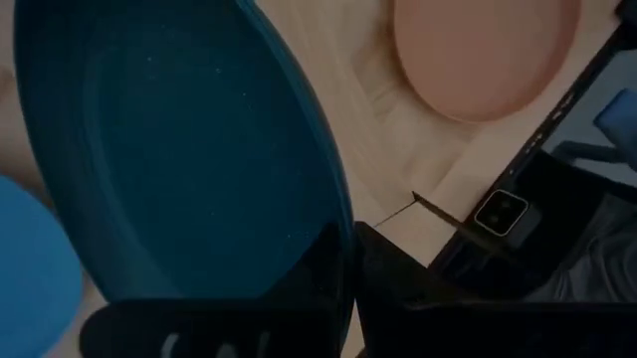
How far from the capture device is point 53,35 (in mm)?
128

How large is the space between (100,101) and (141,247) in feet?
0.243

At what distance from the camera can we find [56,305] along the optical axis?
0.267m

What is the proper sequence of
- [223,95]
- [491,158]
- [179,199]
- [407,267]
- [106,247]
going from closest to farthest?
[407,267], [223,95], [179,199], [106,247], [491,158]

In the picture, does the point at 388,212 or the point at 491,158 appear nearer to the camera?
the point at 388,212

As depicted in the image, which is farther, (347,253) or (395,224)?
(395,224)

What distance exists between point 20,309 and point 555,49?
1.776ft

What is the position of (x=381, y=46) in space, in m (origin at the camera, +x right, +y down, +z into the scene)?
(0.054, -0.120, 0.284)

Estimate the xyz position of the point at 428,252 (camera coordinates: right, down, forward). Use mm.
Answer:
(119, 78, 355)

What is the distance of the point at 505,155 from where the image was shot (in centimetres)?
34.6

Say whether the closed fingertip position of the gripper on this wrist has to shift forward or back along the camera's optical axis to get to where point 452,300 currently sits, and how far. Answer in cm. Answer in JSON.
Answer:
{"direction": "back", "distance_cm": 5.2}

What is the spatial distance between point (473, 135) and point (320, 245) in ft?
0.979

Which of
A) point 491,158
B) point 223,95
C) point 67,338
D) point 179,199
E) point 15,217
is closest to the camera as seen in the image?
point 223,95

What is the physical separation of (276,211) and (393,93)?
0.217 meters

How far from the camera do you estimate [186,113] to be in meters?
0.125

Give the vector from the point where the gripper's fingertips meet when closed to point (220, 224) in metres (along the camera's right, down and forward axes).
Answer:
(-0.053, -0.001, 0.029)

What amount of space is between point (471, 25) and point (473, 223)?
0.644ft

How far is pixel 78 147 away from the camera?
0.508ft

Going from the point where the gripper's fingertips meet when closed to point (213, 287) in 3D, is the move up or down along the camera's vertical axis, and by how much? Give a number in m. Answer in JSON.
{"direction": "down", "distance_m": 0.031}

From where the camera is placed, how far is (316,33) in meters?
0.226

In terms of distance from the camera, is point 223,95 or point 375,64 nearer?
point 223,95

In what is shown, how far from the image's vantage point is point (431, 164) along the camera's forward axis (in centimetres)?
32.7

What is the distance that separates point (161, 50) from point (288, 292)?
103 millimetres

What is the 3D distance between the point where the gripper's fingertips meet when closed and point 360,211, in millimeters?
160

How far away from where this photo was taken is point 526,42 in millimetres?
313

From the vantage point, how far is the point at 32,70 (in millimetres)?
136

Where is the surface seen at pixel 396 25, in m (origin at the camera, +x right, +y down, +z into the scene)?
(0.067, -0.137, 0.281)
